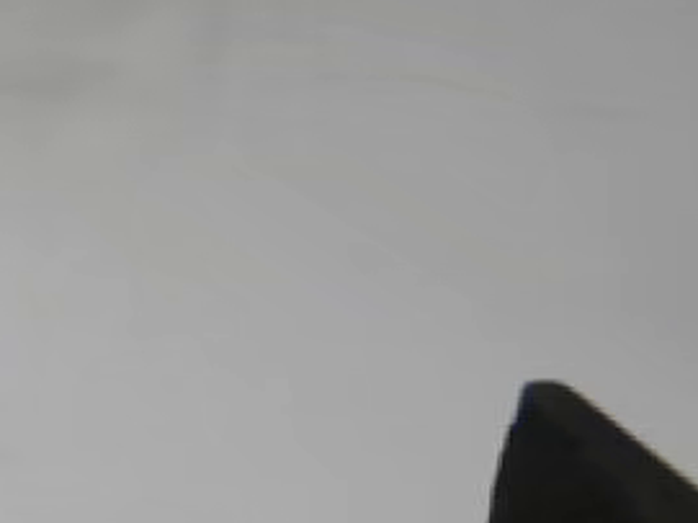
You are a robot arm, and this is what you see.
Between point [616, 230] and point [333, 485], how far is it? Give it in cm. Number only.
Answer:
13.3
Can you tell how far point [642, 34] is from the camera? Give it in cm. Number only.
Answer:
47.4
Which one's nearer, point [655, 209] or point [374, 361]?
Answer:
point [374, 361]
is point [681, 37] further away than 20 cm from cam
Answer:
Yes.
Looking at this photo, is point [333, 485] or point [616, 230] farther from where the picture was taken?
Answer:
point [616, 230]
